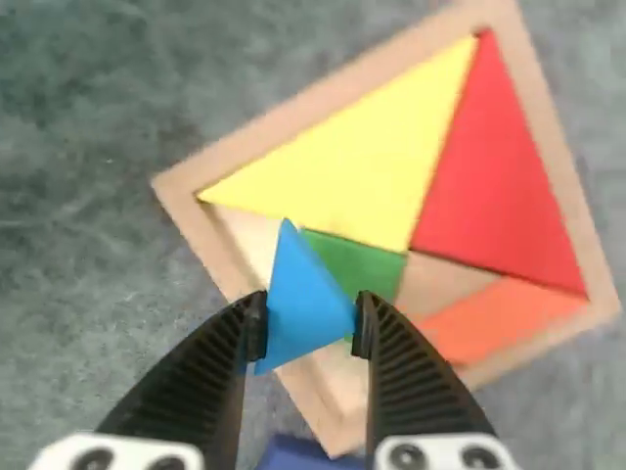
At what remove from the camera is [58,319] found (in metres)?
0.157

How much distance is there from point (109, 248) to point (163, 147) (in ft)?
0.130

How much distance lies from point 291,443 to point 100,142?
0.132m

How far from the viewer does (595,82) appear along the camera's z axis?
154mm

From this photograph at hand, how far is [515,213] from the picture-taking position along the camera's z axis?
152 mm

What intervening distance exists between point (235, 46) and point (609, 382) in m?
0.202

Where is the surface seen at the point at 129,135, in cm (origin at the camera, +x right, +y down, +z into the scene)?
(-5.7, -3.0, 14.3)

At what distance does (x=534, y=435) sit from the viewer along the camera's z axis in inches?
7.62

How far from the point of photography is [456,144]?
14.3 centimetres

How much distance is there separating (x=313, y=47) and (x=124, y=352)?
125mm

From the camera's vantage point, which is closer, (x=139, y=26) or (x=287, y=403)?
(x=139, y=26)

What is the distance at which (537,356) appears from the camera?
18.2 centimetres

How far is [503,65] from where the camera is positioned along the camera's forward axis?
0.459 feet

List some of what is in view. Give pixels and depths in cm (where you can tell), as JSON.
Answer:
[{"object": "blue triangle", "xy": [299, 295]}, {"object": "square wooden tray", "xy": [186, 201], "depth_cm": 14.0}]

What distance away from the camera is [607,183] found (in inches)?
6.48

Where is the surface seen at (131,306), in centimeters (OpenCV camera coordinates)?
(-6.3, 2.7, 15.8)

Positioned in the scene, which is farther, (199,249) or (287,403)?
(287,403)
